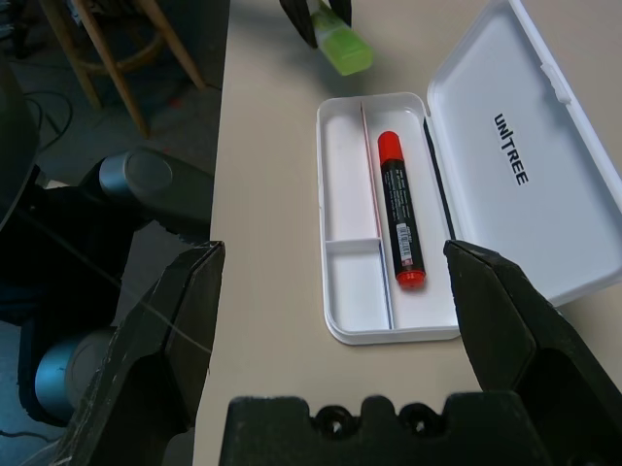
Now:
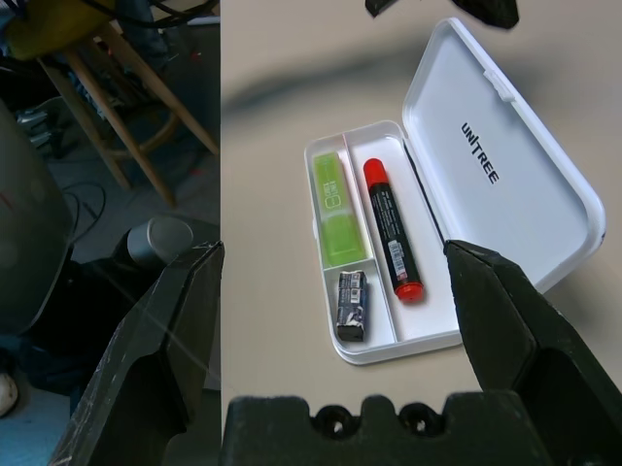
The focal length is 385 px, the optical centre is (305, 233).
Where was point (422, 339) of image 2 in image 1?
[419, 329]
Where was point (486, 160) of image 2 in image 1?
[517, 159]
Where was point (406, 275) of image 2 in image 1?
[412, 261]
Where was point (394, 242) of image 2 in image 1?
[403, 225]
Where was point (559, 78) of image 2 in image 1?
[590, 82]
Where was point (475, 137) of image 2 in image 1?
[509, 132]
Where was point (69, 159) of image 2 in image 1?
[33, 62]
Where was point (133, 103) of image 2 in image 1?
[115, 13]
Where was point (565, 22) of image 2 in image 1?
[606, 22]
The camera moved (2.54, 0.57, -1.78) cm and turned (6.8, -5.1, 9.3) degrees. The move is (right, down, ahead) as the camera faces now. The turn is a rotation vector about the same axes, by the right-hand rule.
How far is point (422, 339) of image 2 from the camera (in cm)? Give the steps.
Match in image 1: (419, 329)
Lens distortion: small
Corrected for the turn = (419, 329) rotated by (-6.8, 5.1, -9.3) degrees = (481, 359)
Shift in x = 481 − 422 = 59 px
Pixels from centre = 481 − 305 = 176 px
Depth = (focal length × move right − pixels from centre × move ahead) / shift = (385 × 2.54 − 176 × (-1.78)) / 59 = (977.9 − (-313.28)) / 59 = 1291.18 / 59 = 21.9 cm
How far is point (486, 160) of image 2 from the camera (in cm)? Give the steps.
Match in image 1: (517, 159)
Lens distortion: small
Corrected for the turn = (517, 159) rotated by (-6.8, 5.1, -9.3) degrees = (547, 166)
Shift in x = 547 − 486 = 61 px
Pixels from centre = 547 − 305 = 242 px
Depth = (focal length × move right − pixels from centre × move ahead) / shift = (385 × 2.54 − 242 × (-1.78)) / 61 = (977.9 − (-430.76)) / 61 = 1408.66 / 61 = 23.1 cm
